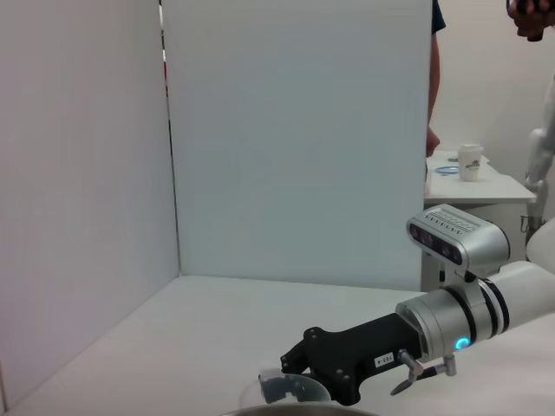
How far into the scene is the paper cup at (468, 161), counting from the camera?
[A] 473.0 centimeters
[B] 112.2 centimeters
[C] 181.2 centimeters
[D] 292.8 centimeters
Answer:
C
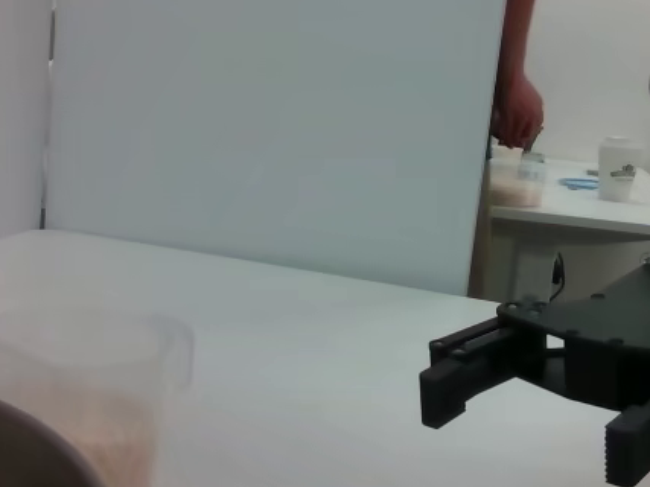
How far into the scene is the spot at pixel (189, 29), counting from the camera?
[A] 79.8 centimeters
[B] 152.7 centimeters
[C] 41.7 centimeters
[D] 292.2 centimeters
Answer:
A
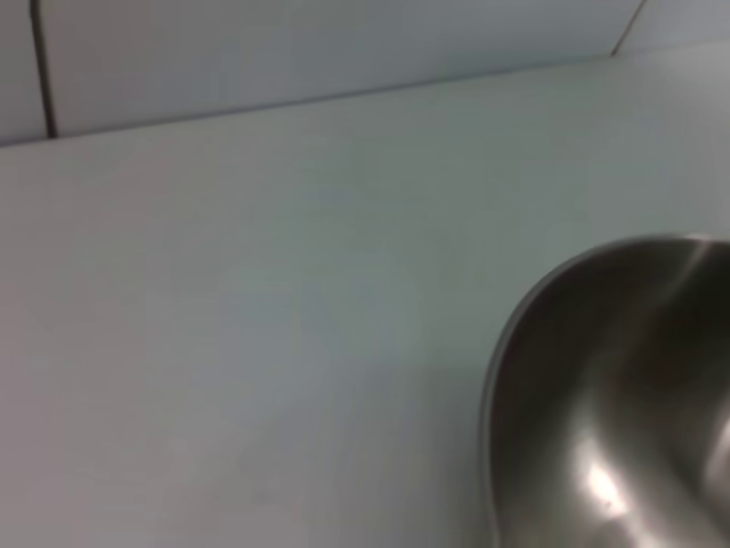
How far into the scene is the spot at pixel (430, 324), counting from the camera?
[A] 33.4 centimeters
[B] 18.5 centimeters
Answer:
A
